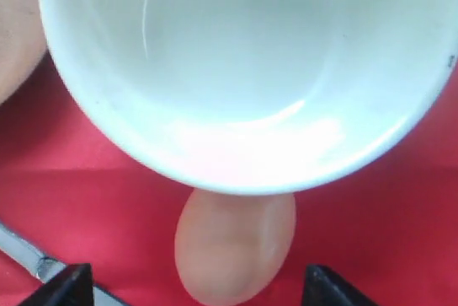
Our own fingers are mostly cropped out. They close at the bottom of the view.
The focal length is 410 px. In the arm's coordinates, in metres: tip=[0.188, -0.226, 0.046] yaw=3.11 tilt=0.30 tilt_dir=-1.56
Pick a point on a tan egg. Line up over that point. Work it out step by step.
Tan egg: pixel (234, 239)
Spot straight below the gripper: (201, 268)
Gap right in the image ≈ 0.011 m
Gap up in the image ≈ 0.011 m
Image right, in the arm's axes = (cos(yaw), sin(yaw)) = (cos(3.11), sin(3.11)) = (-1.000, 0.032)
Image up, in the arm's axes = (-sin(yaw), cos(yaw)) = (-0.032, -1.000)
Move = gap right × image right + gap up × image up = 0.011 × (-1.000, 0.032) + 0.011 × (-0.032, -1.000) = (-0.011, -0.011) m
Target = tip + move = (0.188, -0.226) + (-0.011, -0.011) = (0.177, -0.237) m
Distance to move = √((-0.011)² + (-0.011)²) = 0.016 m
Lined up already (within 0.02 m)? 0.016 < 0.02, so yes
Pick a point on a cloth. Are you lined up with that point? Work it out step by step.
Cloth: pixel (387, 225)
Spot straight below the gripper: (201, 268)
Gap right in the image ≈ 0.077 m
Gap up in the image ≈ 0.012 m
Image right, in the arm's axes = (cos(yaw), sin(yaw)) = (cos(3.11), sin(3.11)) = (-1.000, 0.032)
Image up, in the arm's axes = (-sin(yaw), cos(yaw)) = (-0.032, -1.000)
Move = gap right × image right + gap up × image up = 0.077 × (-1.000, 0.032) + 0.012 × (-0.032, -1.000) = (-0.077, -0.010) m
Target = tip + move = (0.188, -0.226) + (-0.077, -0.010) = (0.111, -0.236) m
Distance to move = √((-0.077)² + (-0.010)²) = 0.078 m
Lined up (within 0.02 m)? 0.078 ≥ 0.02, so no
